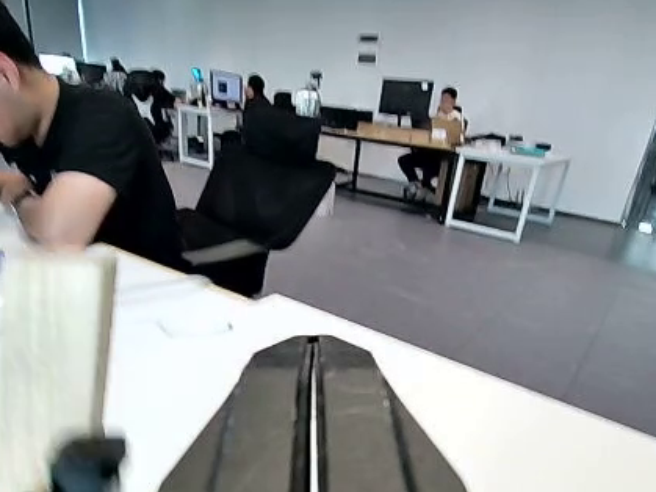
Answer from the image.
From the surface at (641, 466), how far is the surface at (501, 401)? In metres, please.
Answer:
0.13 metres.
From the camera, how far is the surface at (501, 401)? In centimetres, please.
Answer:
51 centimetres.
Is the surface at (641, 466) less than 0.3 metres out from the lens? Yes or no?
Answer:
No.
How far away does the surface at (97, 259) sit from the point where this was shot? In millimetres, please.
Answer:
146 millimetres.
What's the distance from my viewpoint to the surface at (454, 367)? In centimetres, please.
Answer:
58 centimetres.
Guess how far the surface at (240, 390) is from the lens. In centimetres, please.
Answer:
7 centimetres.
